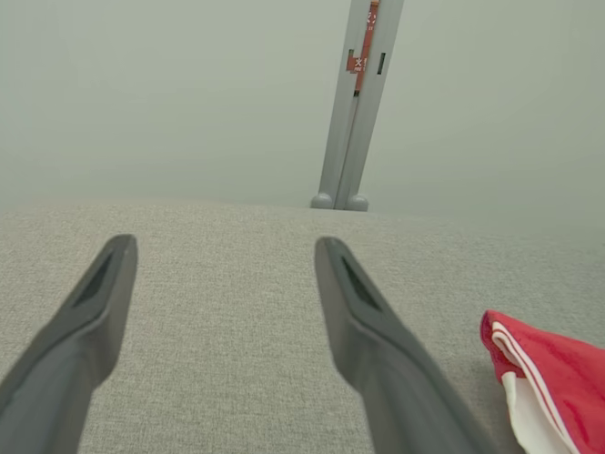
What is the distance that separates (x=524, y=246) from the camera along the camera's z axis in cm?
51.1

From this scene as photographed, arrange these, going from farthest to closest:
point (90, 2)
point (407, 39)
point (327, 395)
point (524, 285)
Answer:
point (407, 39) → point (90, 2) → point (524, 285) → point (327, 395)

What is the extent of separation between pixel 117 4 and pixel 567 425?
0.744m

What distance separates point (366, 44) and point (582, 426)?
2.145 feet

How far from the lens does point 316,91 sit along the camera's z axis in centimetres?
78.3

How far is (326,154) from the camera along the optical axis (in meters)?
0.843

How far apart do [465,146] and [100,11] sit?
67.4cm

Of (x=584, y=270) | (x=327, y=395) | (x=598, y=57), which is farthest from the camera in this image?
(x=598, y=57)

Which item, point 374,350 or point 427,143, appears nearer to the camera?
point 374,350

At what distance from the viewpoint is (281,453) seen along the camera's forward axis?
24.6 cm

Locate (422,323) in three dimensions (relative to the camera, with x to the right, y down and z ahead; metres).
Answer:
(0.087, 0.072, 0.356)

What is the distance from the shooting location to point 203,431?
0.809 ft

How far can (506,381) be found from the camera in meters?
0.269

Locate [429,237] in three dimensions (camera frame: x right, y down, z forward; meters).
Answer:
(0.128, 0.010, 0.497)

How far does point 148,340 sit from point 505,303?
28.7 cm

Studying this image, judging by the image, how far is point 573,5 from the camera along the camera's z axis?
78.1cm

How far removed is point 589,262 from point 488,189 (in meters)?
0.452

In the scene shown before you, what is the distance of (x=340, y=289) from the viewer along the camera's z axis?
9.2cm

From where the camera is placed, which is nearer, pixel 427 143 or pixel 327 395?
pixel 327 395

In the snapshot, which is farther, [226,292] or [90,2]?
[90,2]

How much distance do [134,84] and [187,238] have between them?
0.435 m

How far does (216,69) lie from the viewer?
0.736 meters

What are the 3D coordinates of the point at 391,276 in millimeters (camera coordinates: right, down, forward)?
(75, 42, 409)
